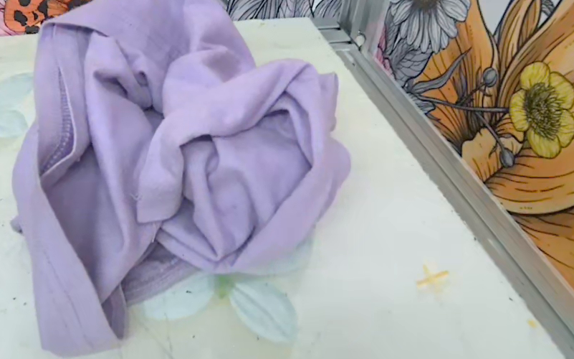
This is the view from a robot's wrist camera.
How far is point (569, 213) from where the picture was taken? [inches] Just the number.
14.9

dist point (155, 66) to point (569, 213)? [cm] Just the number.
30.7

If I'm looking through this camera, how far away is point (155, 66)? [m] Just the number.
0.271

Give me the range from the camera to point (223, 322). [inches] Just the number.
10.4

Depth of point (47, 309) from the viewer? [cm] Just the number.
21.1

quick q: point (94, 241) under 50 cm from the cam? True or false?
true

